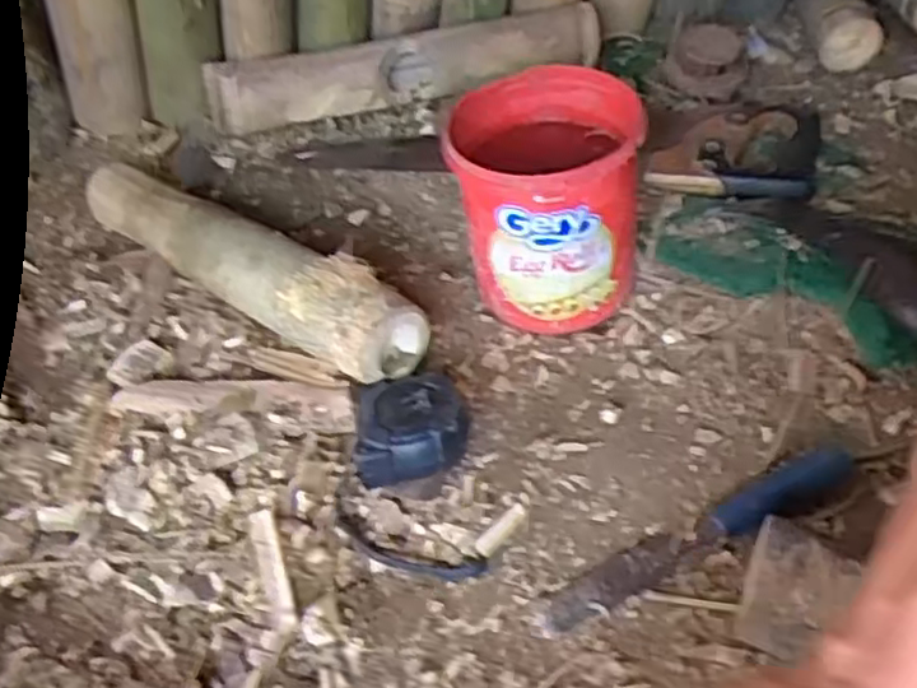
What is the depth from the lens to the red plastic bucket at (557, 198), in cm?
69.1
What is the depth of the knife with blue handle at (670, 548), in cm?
56.4
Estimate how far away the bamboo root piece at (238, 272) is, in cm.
74.1
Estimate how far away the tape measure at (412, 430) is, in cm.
62.9
